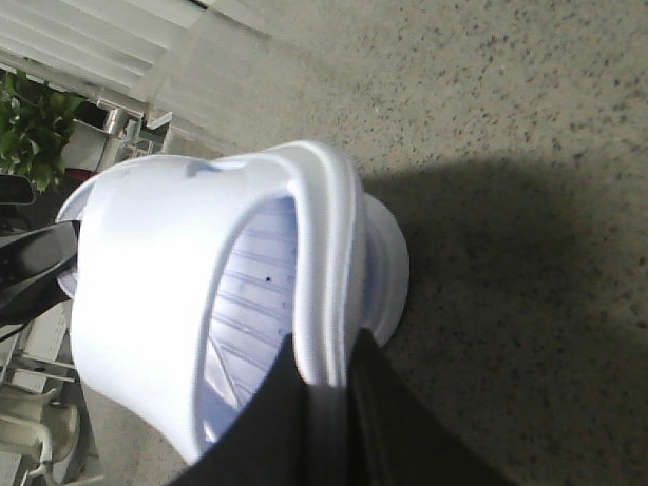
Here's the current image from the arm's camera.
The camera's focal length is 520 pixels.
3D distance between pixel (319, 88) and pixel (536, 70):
19 centimeters
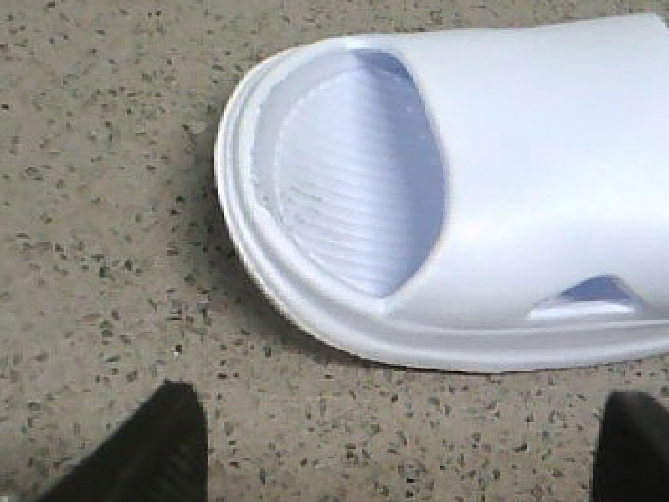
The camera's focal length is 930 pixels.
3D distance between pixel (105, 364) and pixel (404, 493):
7 centimeters
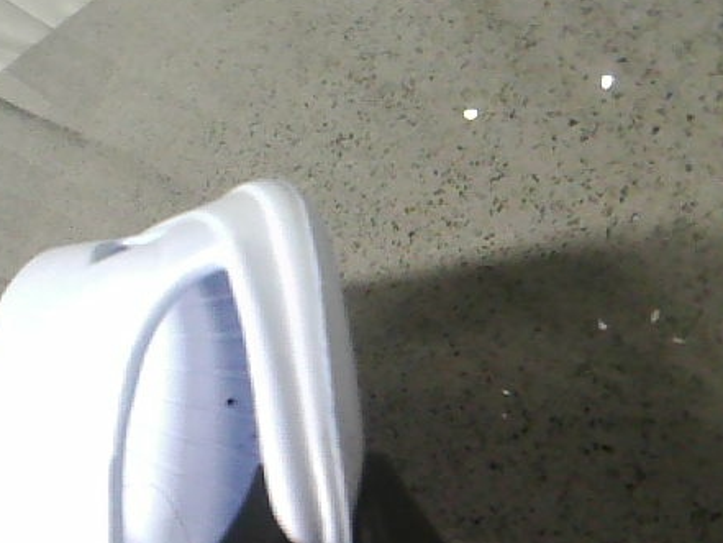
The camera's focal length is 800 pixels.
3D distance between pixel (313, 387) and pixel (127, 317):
4 centimeters
